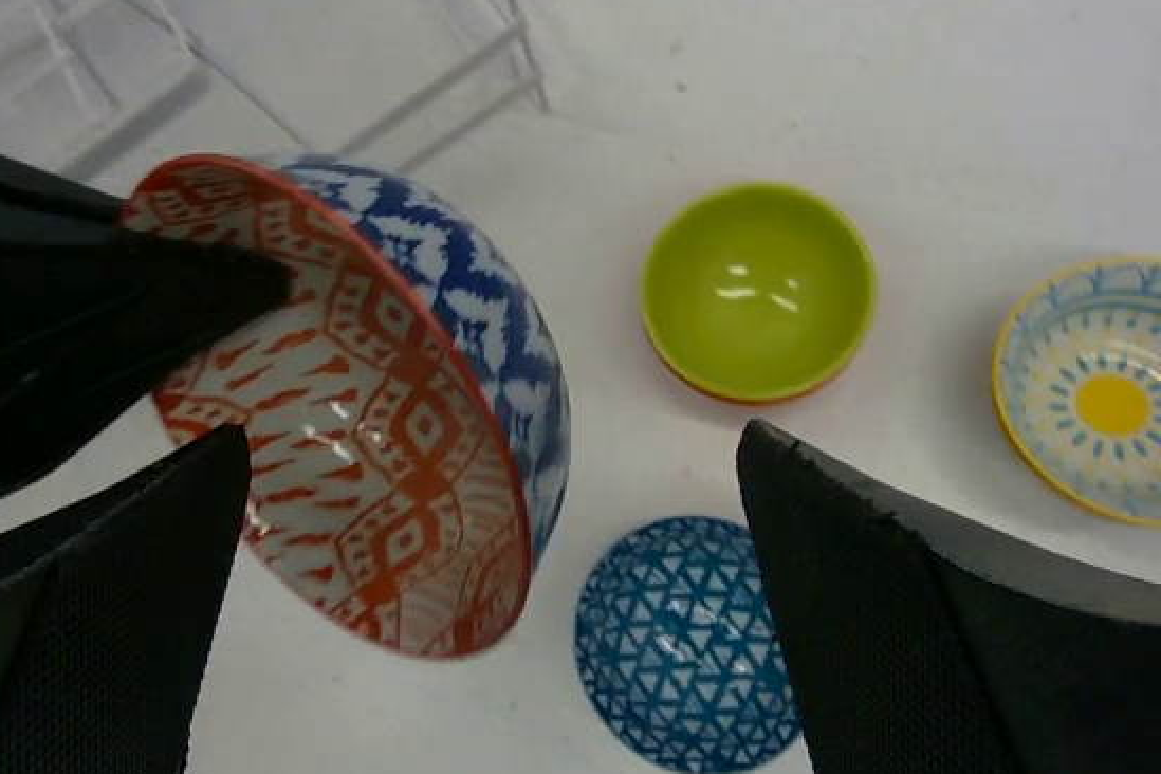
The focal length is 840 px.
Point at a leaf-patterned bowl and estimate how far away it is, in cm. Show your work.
Pixel: (1079, 349)
Edge pixels: (1077, 267), (1077, 500)
Apparent size = 500 - 267 = 233 px
Physical size ≈ 10.7 cm
Distance from the camera = focal length × physical size / apparent size = 840 × 10.7 / 233 = 38.6 cm
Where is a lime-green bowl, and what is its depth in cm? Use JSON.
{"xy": [760, 275], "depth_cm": 44.1}
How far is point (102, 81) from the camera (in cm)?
60.7
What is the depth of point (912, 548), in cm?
8.9
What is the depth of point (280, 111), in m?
0.568
